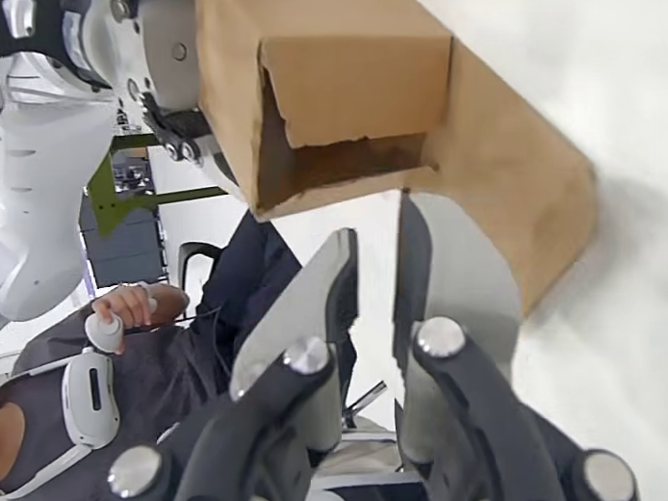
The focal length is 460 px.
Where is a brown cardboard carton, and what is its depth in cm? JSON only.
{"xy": [337, 91], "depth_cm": 16.8}
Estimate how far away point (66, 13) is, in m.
0.241
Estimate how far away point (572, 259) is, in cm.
15.1
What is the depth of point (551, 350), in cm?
17.2
